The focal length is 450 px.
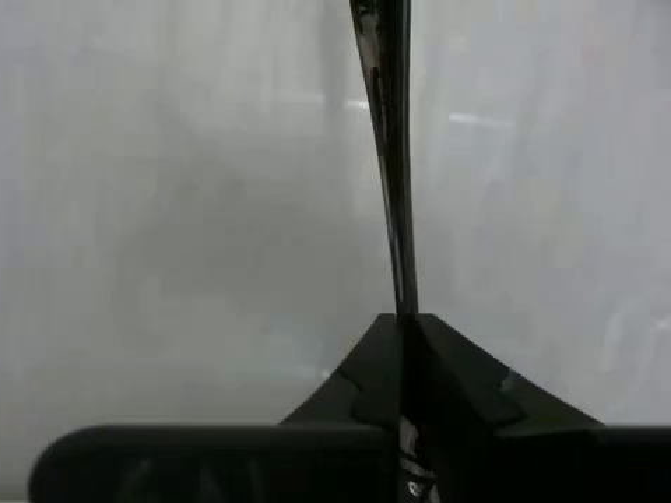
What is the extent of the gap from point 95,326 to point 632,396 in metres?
0.171

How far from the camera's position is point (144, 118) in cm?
11.9

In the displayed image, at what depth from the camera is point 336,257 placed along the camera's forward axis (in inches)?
5.09

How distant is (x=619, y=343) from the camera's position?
0.144 m

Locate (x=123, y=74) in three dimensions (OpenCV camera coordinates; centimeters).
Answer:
(-5.4, -4.5, 11.7)

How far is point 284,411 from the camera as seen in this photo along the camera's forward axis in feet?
0.439

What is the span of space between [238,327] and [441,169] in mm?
73

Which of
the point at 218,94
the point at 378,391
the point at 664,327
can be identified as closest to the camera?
the point at 378,391

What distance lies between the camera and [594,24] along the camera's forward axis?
0.128m

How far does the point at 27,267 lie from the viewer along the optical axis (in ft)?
0.396

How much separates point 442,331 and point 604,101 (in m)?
0.095

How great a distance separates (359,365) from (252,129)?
75 mm

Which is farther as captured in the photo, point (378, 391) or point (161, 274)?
point (161, 274)

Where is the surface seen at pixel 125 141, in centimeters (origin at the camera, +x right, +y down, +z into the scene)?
(-5.4, -2.8, 11.9)

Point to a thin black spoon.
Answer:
[387, 154]

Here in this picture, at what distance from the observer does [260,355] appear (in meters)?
0.131

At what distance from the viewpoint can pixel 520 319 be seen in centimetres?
13.9

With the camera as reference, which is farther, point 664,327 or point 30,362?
point 664,327
